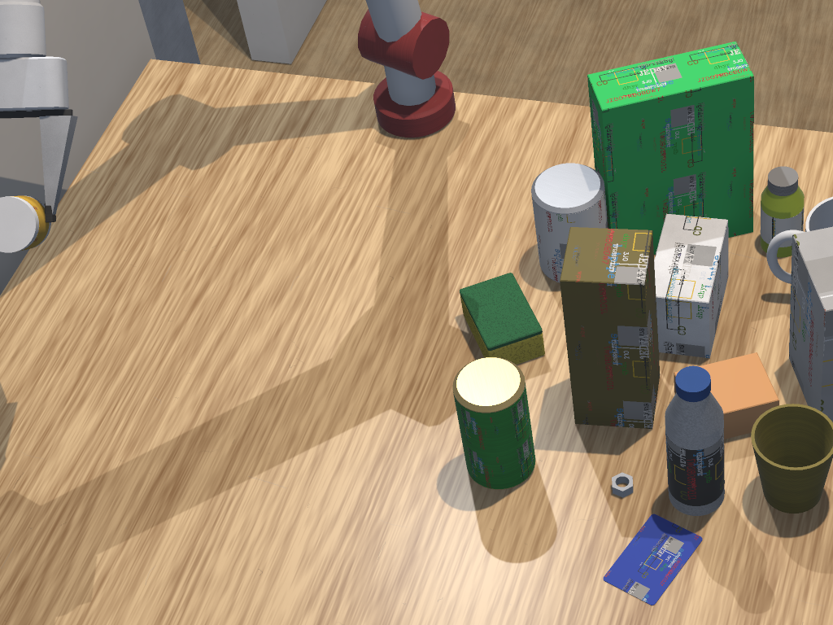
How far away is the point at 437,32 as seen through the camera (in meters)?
1.969

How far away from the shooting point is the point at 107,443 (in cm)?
178.3

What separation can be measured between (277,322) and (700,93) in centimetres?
49.9

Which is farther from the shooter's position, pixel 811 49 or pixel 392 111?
pixel 811 49

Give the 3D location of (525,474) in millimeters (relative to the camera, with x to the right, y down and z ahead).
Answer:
(102, 153, 1671)

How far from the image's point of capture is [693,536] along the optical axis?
1.612m

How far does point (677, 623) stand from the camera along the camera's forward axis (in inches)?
61.12

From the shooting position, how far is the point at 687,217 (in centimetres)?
177.7

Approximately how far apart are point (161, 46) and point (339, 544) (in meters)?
1.649

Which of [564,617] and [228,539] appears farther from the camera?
[228,539]

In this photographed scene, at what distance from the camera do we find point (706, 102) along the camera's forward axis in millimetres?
1725

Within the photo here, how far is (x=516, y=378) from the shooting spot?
63.34 inches

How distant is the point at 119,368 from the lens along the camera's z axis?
1.852 metres

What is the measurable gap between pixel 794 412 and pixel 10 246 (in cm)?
71.0

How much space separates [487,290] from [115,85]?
59.8 cm

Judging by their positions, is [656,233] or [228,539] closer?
[228,539]

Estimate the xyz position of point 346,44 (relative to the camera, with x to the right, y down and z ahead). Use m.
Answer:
(-0.132, -0.510, 3.385)
